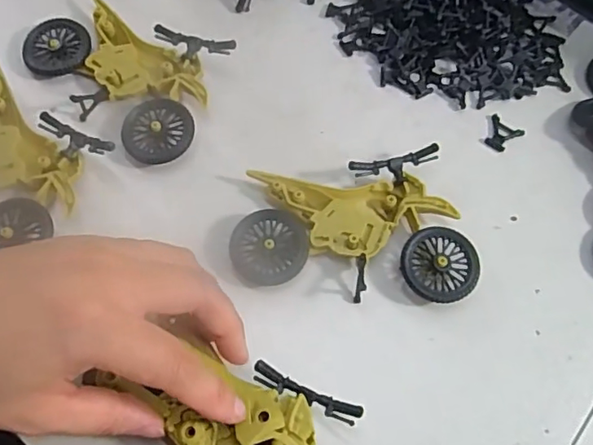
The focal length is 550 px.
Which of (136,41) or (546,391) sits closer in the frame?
(546,391)

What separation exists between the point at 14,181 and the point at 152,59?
99 mm

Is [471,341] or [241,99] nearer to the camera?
[471,341]

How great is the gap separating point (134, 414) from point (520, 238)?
206 millimetres

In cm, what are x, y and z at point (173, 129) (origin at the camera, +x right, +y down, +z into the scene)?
(-6.5, -4.9, 29.2)

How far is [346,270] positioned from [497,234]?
0.083 m

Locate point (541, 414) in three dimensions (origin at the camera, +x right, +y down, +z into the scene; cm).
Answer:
(11.2, 8.8, 25.2)

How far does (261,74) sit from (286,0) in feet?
0.203

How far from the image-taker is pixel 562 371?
10.26 inches

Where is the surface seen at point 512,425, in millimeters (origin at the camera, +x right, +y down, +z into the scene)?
(98, 92, 249)

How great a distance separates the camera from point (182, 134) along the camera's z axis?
0.954 feet

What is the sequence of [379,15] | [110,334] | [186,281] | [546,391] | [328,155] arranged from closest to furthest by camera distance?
[110,334] → [186,281] → [546,391] → [328,155] → [379,15]

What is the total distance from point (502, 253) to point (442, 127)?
0.263 feet

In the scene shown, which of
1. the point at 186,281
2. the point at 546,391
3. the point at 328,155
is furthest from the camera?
the point at 328,155

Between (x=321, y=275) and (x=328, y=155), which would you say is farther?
(x=328, y=155)

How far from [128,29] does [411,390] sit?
249mm

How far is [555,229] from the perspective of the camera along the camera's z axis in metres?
0.291

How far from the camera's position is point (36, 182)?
27.5 centimetres

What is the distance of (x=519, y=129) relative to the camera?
12.43 inches

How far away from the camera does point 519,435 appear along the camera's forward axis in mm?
247

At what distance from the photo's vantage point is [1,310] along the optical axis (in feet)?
0.589

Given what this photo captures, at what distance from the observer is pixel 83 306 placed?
0.179m

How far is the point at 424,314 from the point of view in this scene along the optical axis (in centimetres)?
27.0
